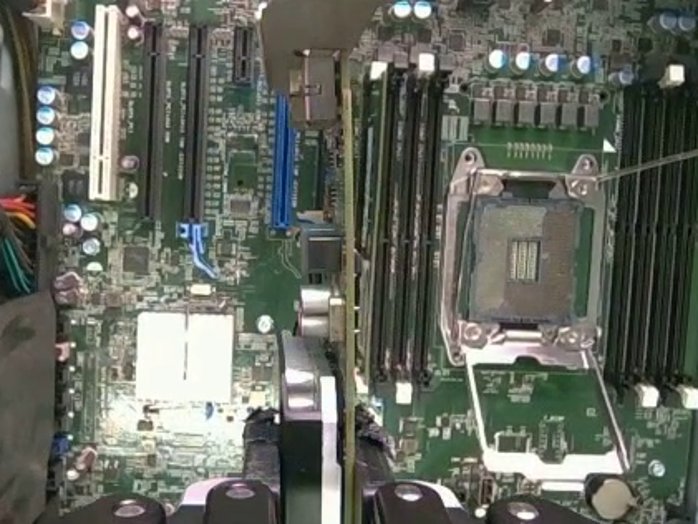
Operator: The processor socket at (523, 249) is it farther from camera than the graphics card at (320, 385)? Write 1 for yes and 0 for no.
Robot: 1
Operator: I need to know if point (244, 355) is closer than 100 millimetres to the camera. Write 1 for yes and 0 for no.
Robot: 0
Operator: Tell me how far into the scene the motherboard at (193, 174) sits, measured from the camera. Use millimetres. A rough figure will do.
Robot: It's 295 millimetres away.
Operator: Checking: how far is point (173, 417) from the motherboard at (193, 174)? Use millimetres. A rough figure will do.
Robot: They're about 115 millimetres apart.
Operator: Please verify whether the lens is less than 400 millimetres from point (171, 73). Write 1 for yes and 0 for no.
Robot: 1
